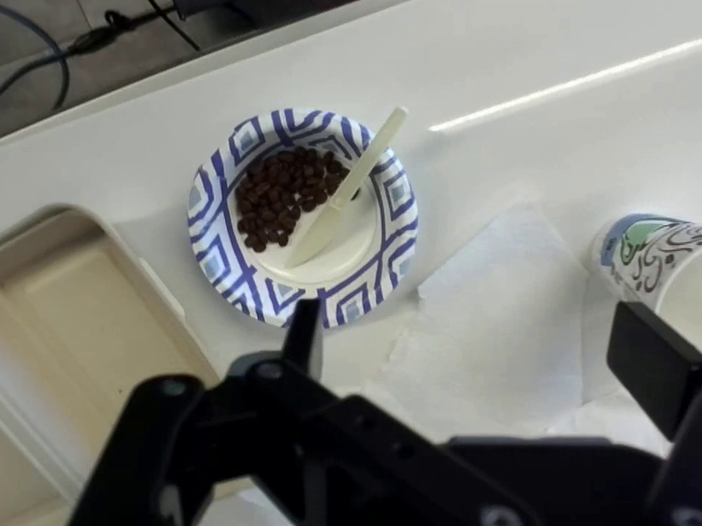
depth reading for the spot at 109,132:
37 cm
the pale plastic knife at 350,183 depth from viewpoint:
34 cm
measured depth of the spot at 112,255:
39 cm
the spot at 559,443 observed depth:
10 cm
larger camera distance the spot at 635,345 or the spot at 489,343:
the spot at 489,343
